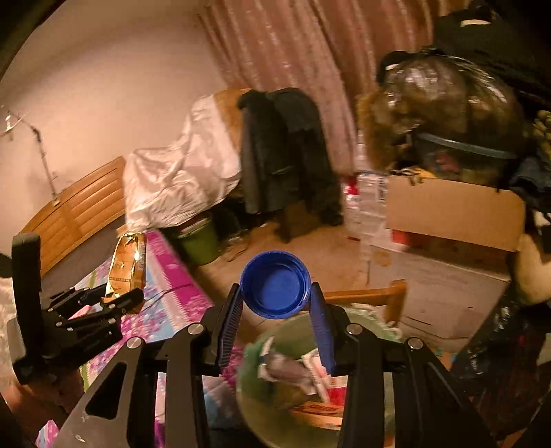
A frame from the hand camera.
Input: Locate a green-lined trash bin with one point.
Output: (x=296, y=331)
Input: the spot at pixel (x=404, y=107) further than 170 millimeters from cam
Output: yes
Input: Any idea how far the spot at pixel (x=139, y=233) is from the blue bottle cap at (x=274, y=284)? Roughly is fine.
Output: 201 millimeters
